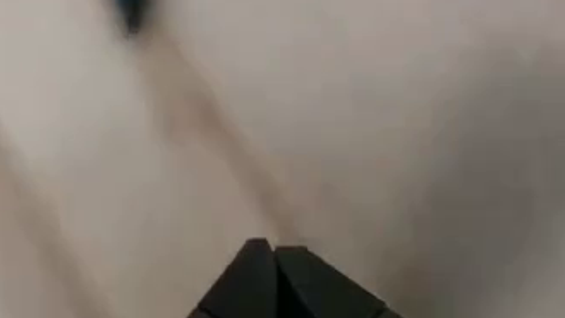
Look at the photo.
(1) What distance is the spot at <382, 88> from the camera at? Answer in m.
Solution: Looks like 0.107 meters.
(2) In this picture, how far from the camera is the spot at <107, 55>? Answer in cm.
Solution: 10.6 centimeters or so.
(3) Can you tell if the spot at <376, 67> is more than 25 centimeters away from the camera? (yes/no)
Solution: No
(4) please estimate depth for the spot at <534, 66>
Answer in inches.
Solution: Estimated at 4.2 inches.
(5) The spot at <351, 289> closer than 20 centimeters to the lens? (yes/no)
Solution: Yes
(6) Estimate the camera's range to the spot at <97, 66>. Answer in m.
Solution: Roughly 0.106 meters.
